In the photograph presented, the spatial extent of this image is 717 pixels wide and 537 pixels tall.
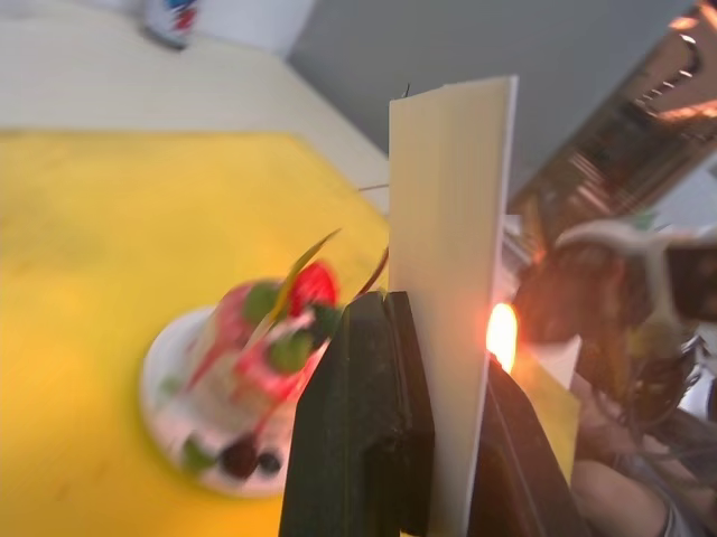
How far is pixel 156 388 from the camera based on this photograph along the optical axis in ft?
0.744

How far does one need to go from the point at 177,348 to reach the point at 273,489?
0.095 metres

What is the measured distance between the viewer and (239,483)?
219 millimetres

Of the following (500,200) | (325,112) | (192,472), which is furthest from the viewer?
(325,112)

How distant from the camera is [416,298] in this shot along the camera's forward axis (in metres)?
0.073

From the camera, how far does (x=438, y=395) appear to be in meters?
0.062

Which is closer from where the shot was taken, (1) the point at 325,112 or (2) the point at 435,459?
(2) the point at 435,459

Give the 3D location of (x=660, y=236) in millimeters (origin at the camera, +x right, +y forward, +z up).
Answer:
(155, 222, 13)

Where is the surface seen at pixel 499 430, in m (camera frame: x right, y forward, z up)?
(0.020, 0.060, -0.023)

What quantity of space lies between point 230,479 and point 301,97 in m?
0.713

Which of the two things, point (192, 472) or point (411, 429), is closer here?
point (411, 429)

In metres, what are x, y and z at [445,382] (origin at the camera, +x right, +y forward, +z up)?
(0.012, 0.060, -0.016)

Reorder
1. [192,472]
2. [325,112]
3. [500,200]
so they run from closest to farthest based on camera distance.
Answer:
[500,200]
[192,472]
[325,112]

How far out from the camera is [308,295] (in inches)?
9.15

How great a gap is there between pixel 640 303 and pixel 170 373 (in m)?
0.252

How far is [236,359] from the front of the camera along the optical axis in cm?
20.7

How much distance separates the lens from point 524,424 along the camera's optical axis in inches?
2.49

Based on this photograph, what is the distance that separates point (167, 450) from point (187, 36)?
1.962 ft

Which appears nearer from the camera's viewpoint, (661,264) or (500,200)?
(500,200)

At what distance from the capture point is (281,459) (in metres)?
0.242

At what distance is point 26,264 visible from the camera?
25.6 centimetres

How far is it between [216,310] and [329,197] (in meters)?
0.322

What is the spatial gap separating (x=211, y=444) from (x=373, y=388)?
19.0 centimetres
